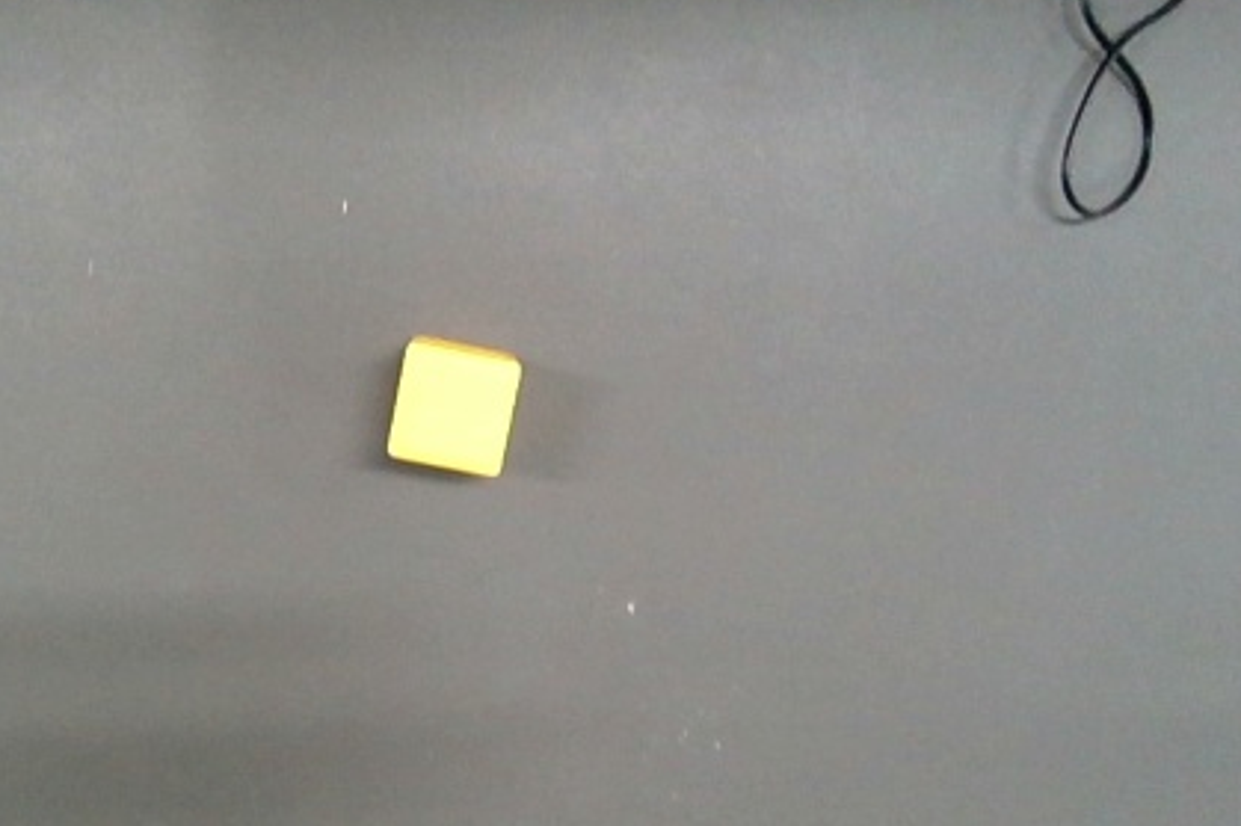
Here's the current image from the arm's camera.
**Question:** Find the distance between the small bright yellow cube and the camera.
**Answer:** 49.7 centimetres

**Question:** Is the small bright yellow cube more than 10 centimetres wide, edge to edge? (Y/N)
**Answer:** N

